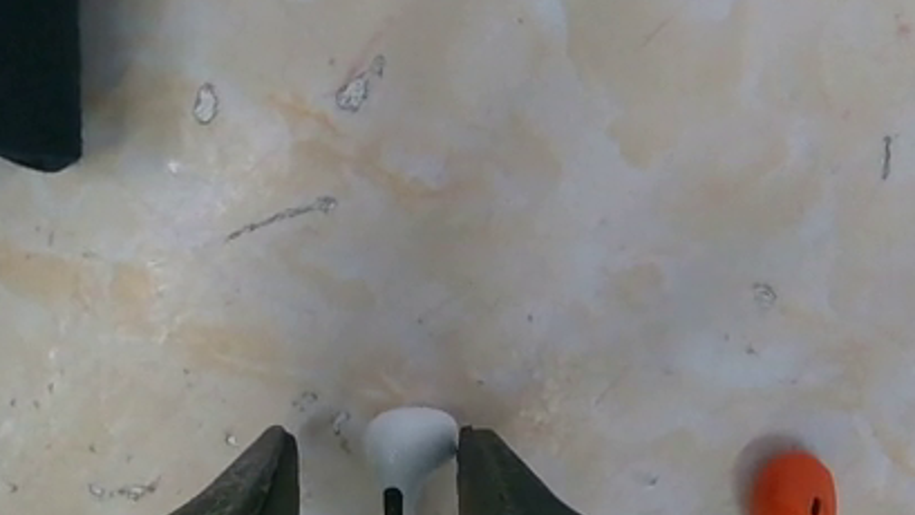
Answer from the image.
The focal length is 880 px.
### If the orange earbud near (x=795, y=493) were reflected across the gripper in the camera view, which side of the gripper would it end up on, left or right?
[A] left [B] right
A

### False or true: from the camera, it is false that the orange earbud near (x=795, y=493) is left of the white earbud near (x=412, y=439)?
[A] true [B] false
A

